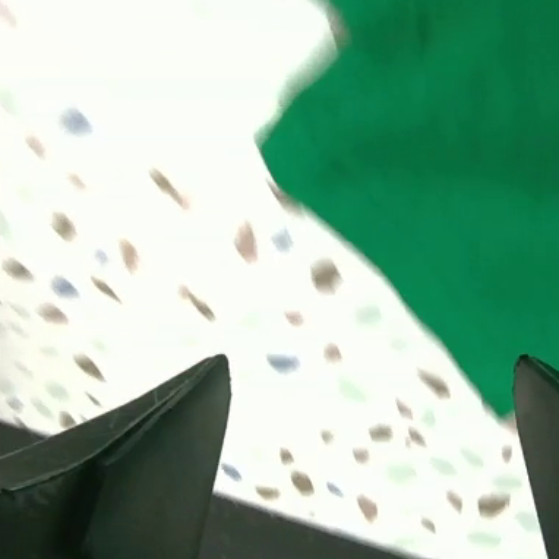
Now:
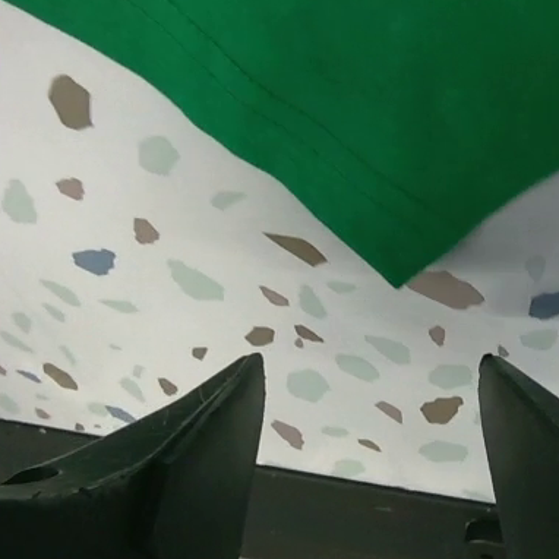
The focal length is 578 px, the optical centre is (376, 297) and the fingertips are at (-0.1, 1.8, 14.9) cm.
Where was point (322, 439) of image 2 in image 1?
[393, 516]
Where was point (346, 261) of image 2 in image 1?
[463, 397]
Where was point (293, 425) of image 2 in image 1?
[374, 500]
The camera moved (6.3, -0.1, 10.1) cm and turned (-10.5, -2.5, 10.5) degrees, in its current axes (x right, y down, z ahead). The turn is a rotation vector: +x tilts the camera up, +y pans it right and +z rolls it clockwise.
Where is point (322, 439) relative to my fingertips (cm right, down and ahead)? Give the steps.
Same point in image 1: (393, 516)
Lens distortion: small
With the camera's turn undone = (393, 516) rotated by (10.5, 2.5, -10.5) degrees = (445, 394)
Disparity in x = 445 - 322 = 123 px
Pixels from centre = 445 - 376 = 69 px
Depth = (focal length * move right - pixels from centre * move ahead) / disparity = (578 * 6.3 - 69 * 10.1) / 123 = (3641.4 - 696.9) / 123 = 2944.5 / 123 = 23.9 cm
Right of the camera = (x - centre x) * depth / focal length = (322 - 376) * 23.9 / 578 = -2.2 cm
Down from the camera = (y - centre y) * depth / focal length = (439 - 297) * 23.9 / 578 = 5.9 cm
Offset = (right, down, depth) - fingertips = (-2.2, 5.9, 23.9) - (-0.1, 1.8, 14.9) = (-2.1, 4.1, 9.0) cm
Would closing now pinch that exact spot? no
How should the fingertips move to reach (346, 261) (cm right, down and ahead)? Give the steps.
Same point in image 1: (463, 397)
Lens distortion: small
With the camera's turn undone = (463, 397) rotated by (10.5, 2.5, -10.5) degrees = (495, 271)
Disparity in x = 495 - 346 = 149 px
Pixels from centre = 495 - 376 = 119 px
Depth = (focal length * move right - pixels from centre * move ahead) / disparity = (578 * 6.3 - 119 * 10.1) / 149 = (3641.4 - 1201.9) / 149 = 2439.5 / 149 = 16.4 cm
Right of the camera = (x - centre x) * depth / focal length = (346 - 376) * 16.4 / 578 = -0.9 cm
Down from the camera = (y - centre y) * depth / focal length = (261 - 297) * 16.4 / 578 = -1.0 cm
Offset = (right, down, depth) - fingertips = (-0.9, -1.0, 16.4) - (-0.1, 1.8, 14.9) = (-0.8, -2.8, 1.5) cm
Would closing now pinch that exact spot? no
